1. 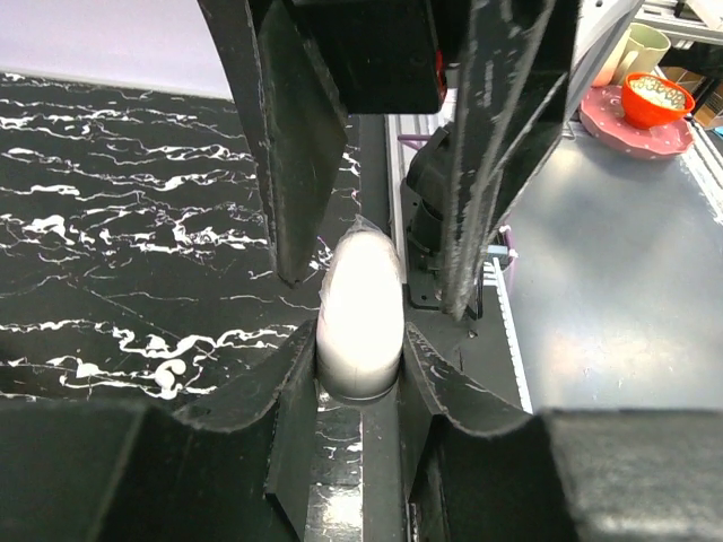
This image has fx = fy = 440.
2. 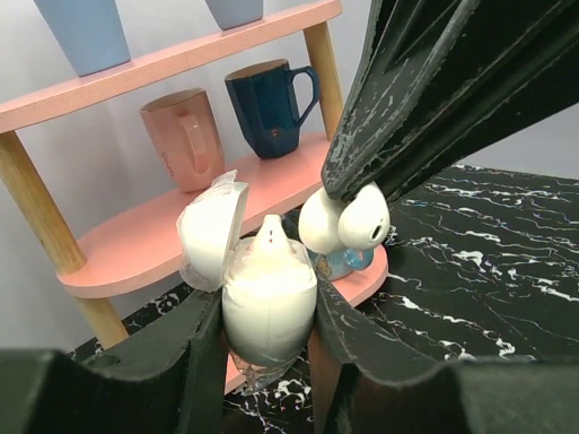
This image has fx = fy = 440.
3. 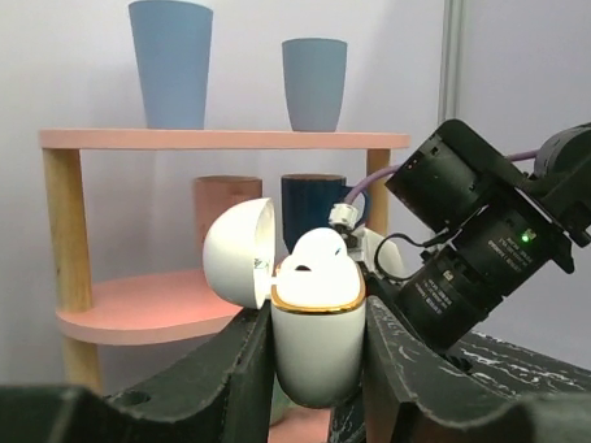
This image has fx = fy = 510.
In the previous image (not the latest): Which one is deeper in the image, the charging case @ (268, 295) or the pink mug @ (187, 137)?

pink mug

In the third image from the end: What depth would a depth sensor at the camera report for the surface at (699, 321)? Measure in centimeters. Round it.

55

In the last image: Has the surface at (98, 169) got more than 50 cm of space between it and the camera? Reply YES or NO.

YES

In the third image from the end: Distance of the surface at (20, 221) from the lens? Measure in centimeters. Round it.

48

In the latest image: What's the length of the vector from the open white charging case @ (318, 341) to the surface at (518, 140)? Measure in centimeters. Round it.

91

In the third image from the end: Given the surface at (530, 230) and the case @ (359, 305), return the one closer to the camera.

case @ (359, 305)

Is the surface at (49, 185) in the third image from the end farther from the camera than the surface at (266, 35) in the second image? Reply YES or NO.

YES

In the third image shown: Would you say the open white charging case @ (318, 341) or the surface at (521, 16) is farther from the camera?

surface at (521, 16)

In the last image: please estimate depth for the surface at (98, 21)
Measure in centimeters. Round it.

63

